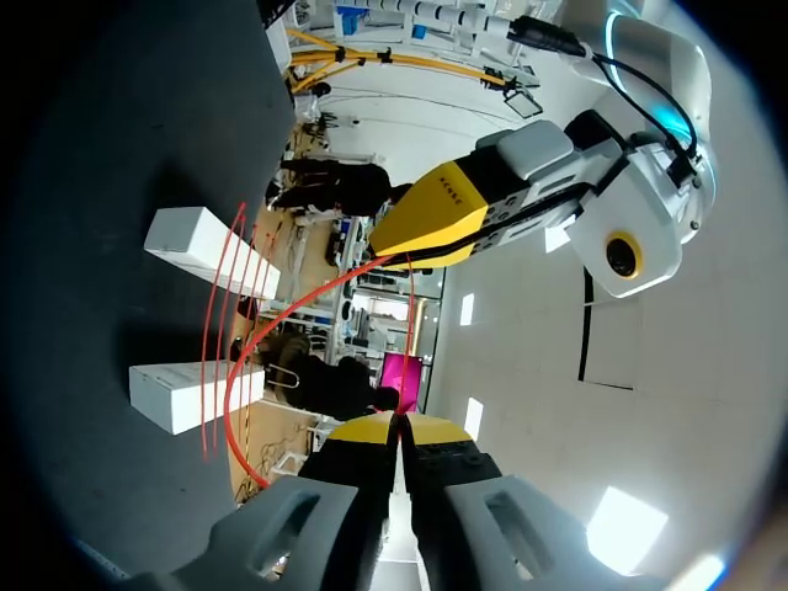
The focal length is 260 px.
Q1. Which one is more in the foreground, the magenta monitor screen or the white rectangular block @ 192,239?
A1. the white rectangular block

